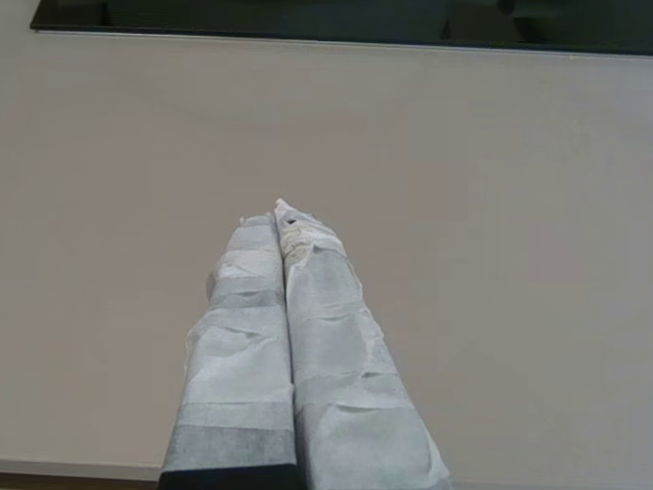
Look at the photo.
In terms of distance to the camera, between pixel [236, 10] and pixel [61, 236] the larger belongs to pixel [236, 10].
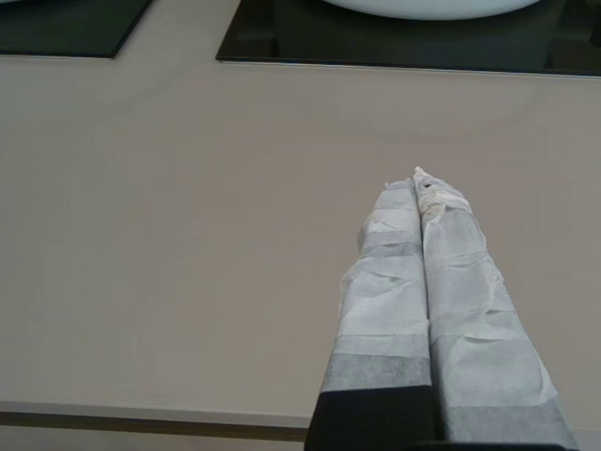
In terms of distance to the camera, between pixel [305, 354] and pixel [44, 159] the larger belongs to pixel [44, 159].
